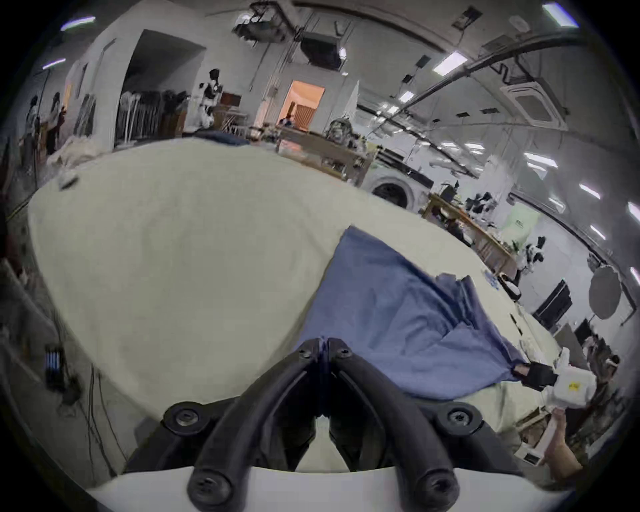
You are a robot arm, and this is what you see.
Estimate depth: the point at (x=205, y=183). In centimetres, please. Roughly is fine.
39
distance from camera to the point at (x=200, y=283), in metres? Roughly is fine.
0.21
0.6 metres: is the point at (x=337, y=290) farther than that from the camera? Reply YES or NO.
NO
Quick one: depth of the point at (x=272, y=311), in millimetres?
225
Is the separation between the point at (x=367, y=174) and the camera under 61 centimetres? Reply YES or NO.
NO
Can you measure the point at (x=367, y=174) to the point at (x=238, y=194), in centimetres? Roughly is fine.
134
